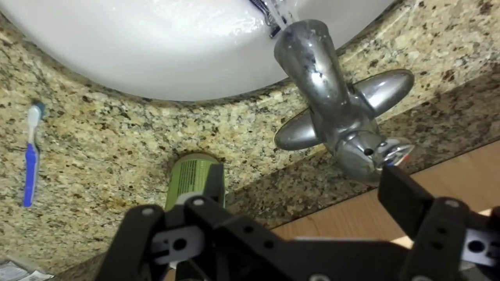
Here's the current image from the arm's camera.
Moving the faucet toward the white oval basin @ (174, 50): is that a move to the left or to the right in this view?
Left
Is the white oval basin @ (174, 50) down or up from the faucet as it appears in the image?
Up
For moving the faucet to the spout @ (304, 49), state the direction in the image: up or down.
Up
If the white oval basin @ (174, 50) stays put, which way does the spout go to reach it, right or left?
Left
What is the depth of the white oval basin @ (174, 50) relative to the spout, as seen from the camera: closer or farther?
Farther
Is the spout narrow enough to fit in a gripper that opens to 0.069 meters?
Yes
